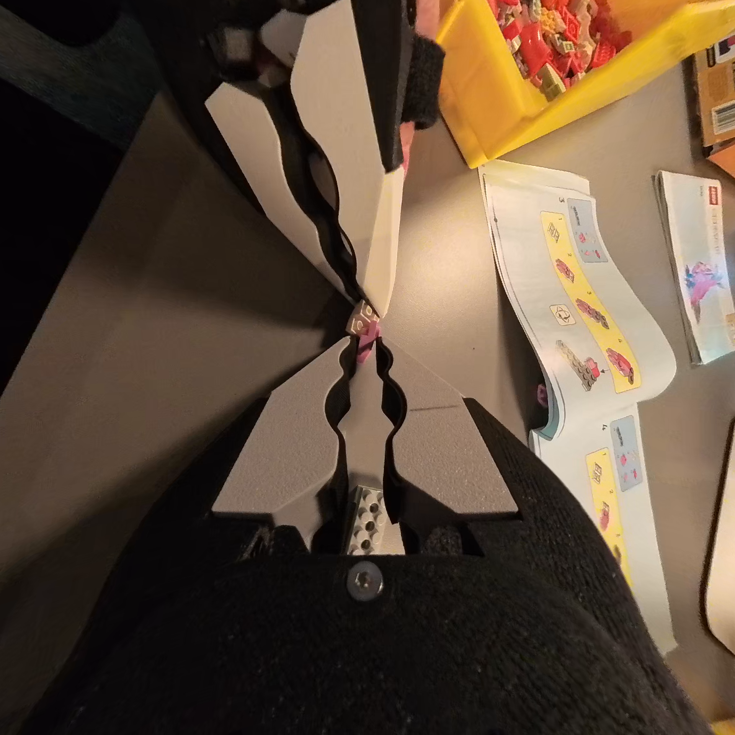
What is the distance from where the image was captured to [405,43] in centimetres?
8.3

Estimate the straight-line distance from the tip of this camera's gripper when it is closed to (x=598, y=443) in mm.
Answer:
200

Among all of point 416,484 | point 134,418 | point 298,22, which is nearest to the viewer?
point 416,484

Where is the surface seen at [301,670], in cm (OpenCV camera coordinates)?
(-0.9, 4.1, 4.1)

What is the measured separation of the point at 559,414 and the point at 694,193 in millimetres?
352

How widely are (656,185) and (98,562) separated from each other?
0.499 meters

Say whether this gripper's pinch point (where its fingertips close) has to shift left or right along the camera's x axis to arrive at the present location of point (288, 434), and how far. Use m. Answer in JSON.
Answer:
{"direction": "left", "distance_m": 0.021}

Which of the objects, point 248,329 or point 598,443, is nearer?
point 248,329

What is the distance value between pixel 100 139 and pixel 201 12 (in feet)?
0.668

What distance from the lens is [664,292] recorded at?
29.6cm

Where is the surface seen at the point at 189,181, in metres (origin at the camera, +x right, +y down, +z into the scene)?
(-0.076, -0.079, 0.131)

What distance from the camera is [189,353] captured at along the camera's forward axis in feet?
0.411

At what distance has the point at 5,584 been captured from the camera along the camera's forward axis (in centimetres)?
9.7

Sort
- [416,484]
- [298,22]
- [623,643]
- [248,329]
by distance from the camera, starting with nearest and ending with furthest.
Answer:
1. [623,643]
2. [416,484]
3. [298,22]
4. [248,329]

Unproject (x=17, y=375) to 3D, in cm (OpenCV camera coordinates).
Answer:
(-11.7, 0.3, 10.3)

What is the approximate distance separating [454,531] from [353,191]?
10.8cm

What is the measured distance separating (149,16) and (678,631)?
0.486m

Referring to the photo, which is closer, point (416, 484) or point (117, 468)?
point (416, 484)

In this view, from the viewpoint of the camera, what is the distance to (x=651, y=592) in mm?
240

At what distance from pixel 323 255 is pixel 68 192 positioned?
0.601 feet

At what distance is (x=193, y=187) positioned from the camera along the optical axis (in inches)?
5.18

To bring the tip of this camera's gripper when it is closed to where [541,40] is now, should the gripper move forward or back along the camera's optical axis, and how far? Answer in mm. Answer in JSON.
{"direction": "forward", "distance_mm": 61}

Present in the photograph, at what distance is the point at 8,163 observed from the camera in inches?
6.91

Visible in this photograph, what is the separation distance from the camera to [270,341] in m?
0.139

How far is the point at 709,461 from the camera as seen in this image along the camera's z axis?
30.2cm

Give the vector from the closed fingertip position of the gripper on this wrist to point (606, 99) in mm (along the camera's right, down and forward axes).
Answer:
(165, -171, 59)

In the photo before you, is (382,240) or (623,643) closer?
(623,643)
